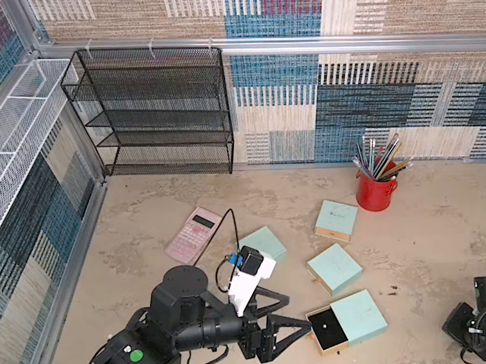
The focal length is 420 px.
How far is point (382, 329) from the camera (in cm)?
90.2
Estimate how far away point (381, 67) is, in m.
1.039
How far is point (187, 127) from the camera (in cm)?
116.9
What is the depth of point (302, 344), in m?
0.897
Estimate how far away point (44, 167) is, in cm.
99.5
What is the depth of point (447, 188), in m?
1.177
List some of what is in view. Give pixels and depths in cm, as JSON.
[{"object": "red pencil cup", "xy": [374, 195], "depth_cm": 111.2}, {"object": "black wire shelf rack", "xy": [156, 107], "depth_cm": 110.8}, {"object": "back mint jewelry box", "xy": [334, 220], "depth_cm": 107.3}, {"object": "middle mint jewelry box", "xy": [334, 269], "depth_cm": 97.6}, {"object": "pencils bundle in cup", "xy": [380, 165], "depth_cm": 109.0}]
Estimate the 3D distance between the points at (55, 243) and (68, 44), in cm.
47.0
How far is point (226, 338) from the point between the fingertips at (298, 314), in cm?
12.5
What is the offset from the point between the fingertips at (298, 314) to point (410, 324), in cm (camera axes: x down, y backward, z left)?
9.3, -28.2, -25.7
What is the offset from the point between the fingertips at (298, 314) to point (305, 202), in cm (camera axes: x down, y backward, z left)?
-18.1, -49.7, -3.2
